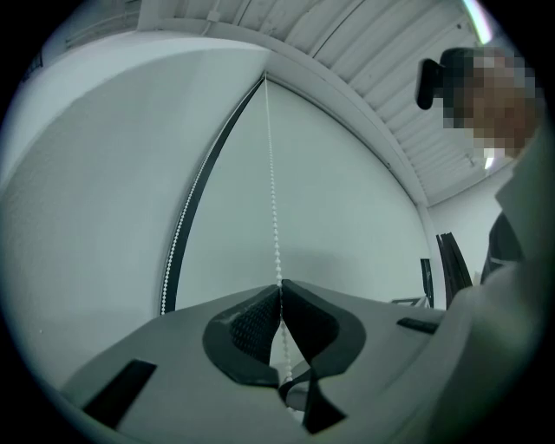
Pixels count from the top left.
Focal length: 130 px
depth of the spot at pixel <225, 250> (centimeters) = 20
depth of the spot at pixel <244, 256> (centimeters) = 21
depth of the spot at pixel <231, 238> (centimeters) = 21
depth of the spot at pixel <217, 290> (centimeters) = 17
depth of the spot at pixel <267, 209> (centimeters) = 27
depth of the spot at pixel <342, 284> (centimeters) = 29
